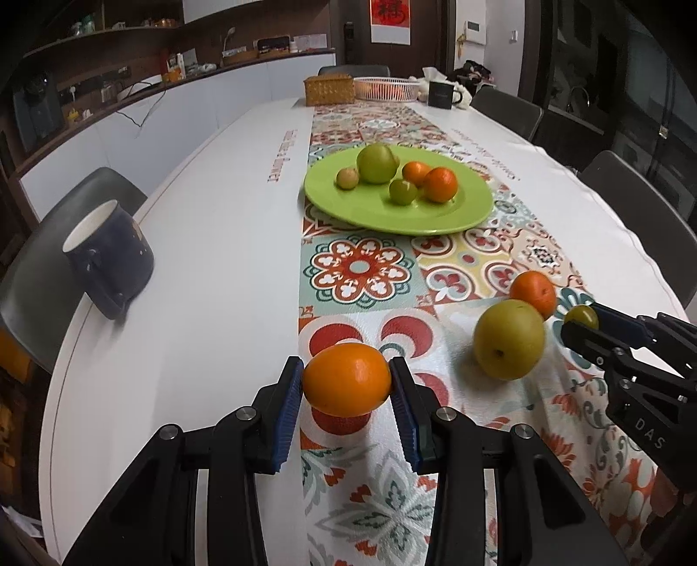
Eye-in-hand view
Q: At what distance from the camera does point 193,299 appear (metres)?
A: I'd estimate 0.207 m.
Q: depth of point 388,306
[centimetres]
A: Depth: 19.4 cm.
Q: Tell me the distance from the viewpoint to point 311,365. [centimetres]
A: The depth is 10.4 cm.
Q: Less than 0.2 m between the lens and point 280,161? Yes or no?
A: no
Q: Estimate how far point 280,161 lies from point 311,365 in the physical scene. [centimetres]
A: Best guess: 38.0 cm.
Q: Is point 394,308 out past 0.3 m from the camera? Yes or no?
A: no
